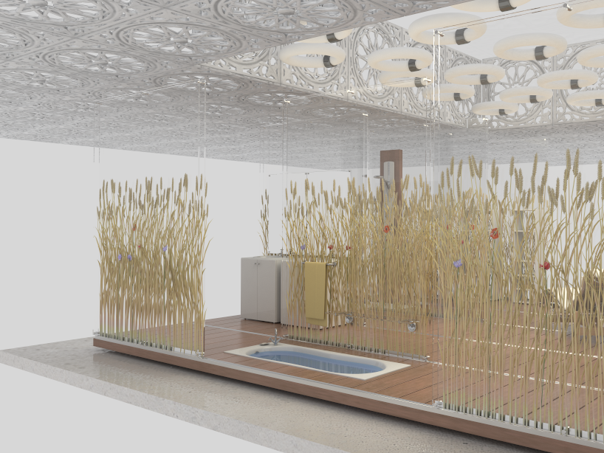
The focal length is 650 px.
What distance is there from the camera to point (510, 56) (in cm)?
410

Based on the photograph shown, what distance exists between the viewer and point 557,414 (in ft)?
12.8

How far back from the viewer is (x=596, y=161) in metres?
3.75

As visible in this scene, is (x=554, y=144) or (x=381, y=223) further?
(x=381, y=223)

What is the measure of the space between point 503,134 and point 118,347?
474 cm

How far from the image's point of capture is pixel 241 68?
22.6 feet

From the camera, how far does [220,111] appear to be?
29.8 ft

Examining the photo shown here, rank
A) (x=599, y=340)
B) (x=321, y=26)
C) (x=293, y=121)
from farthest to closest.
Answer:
(x=293, y=121) > (x=321, y=26) > (x=599, y=340)

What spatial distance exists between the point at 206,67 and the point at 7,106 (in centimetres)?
378

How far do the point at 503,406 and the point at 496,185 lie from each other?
1411mm

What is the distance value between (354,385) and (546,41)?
9.39 feet

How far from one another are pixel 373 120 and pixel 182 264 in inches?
90.7

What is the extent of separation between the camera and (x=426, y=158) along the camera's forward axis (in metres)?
5.95

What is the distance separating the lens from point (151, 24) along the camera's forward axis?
5062mm

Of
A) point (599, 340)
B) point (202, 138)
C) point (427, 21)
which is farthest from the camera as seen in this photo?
point (202, 138)

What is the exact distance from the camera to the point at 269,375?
18.2 feet

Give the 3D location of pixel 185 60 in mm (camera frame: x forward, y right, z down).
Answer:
(6200, -1097, -1565)

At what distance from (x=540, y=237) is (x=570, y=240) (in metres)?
0.18

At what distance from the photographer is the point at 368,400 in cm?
487

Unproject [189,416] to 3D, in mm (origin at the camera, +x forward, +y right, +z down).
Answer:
(5160, -878, 1485)

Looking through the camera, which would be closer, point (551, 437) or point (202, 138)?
point (551, 437)

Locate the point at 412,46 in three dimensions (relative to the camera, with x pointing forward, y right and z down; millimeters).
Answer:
(9353, 1589, -2598)
